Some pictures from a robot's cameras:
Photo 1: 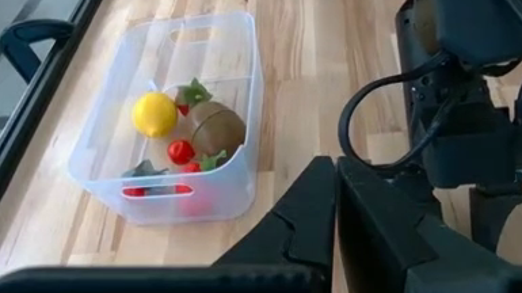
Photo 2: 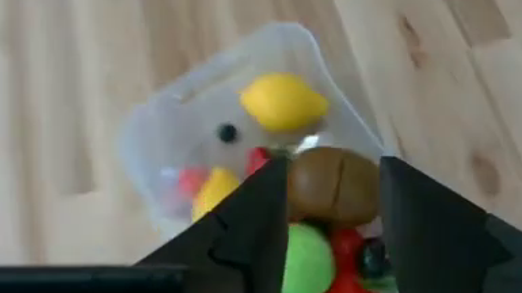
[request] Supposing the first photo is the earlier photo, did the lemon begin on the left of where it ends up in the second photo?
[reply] Yes
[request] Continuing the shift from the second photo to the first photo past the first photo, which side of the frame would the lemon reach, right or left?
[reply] Left
